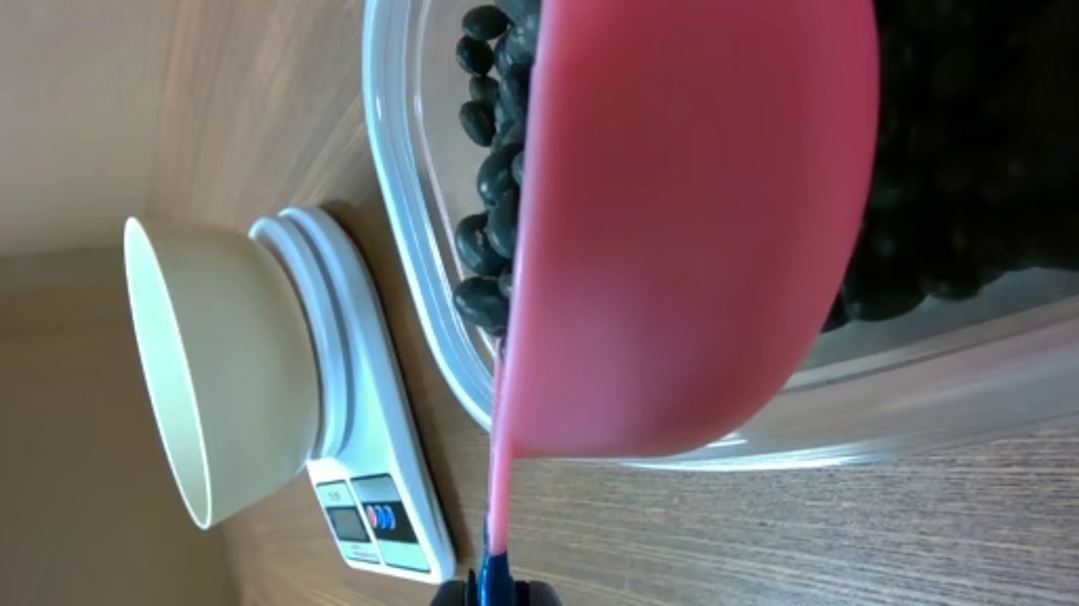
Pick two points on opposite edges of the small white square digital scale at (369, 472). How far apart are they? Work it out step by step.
Real span: about 21.1 cm
Opposite edges: (290, 209), (401, 577)
Span in pixels = sqrt((401 - 290)^2 + (577 - 209)^2) = 384 px
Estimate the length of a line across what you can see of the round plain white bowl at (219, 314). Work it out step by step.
Real span: about 13.4 cm
Opposite edges: (199, 228), (259, 497)
Span in pixels = sqrt((259 - 199)^2 + (497 - 228)^2) = 276 px
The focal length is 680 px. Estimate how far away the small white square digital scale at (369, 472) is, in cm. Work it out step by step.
Depth = focal length * real span / span in pixels = 680 * 21.1 / 384 = 37.4 cm
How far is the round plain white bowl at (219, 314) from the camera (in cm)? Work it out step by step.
Depth = focal length * real span / span in pixels = 680 * 13.4 / 276 = 33.0 cm
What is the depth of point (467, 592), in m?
0.086
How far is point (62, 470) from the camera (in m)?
0.963
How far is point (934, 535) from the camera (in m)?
0.148
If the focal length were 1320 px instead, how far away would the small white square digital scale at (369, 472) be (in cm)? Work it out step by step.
Depth = focal length * real span / span in pixels = 1320 * 21.1 / 384 = 72.5 cm
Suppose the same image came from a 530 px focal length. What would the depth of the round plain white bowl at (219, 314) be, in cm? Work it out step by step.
Depth = focal length * real span / span in pixels = 530 * 13.4 / 276 = 25.7 cm
